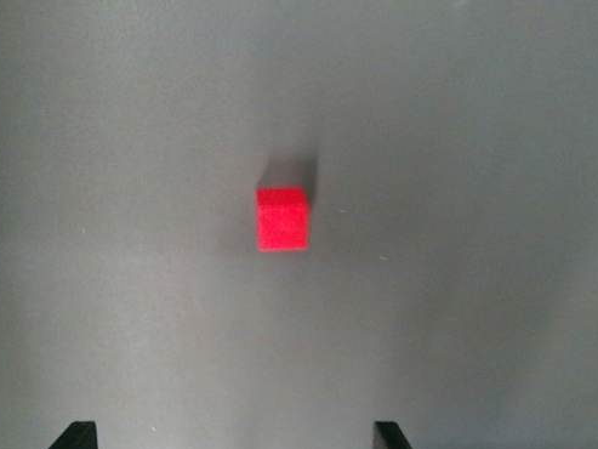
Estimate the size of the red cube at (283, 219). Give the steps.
Physical span ≈ 4.6 cm
Edges: (282, 188), (284, 250)
Span in pixels = √((284 − 282)² + (250 − 188)²) = 62 px
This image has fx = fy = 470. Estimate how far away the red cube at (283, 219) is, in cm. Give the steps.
Distance = focal length × physical span ÷ span in pixels = 470 × 4.6 ÷ 62 = 34.9 cm
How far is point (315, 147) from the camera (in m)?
0.34
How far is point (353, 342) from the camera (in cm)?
43.4
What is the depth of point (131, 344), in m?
0.42
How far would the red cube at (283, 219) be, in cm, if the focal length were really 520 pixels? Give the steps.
Distance = focal length × physical span ÷ span in pixels = 520 × 4.6 ÷ 62 = 38.6 cm
